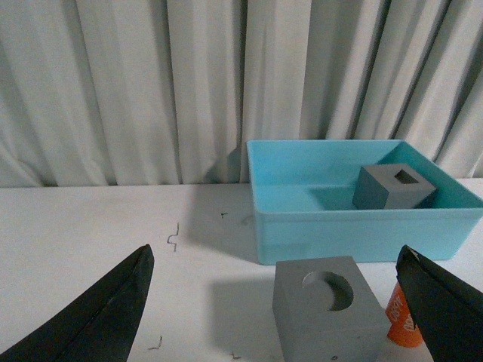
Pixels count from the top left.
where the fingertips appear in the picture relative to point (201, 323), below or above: above
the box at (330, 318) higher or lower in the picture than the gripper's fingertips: lower
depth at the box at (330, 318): 27.6 cm
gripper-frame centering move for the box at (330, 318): right: 7.4 cm / down: 17.5 cm
